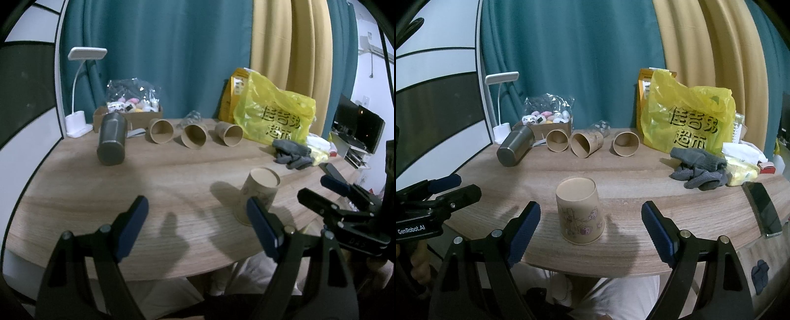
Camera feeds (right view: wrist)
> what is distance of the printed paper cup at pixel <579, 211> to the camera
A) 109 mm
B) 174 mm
B
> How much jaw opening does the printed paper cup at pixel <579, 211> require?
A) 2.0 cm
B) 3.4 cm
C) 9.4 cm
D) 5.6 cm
D
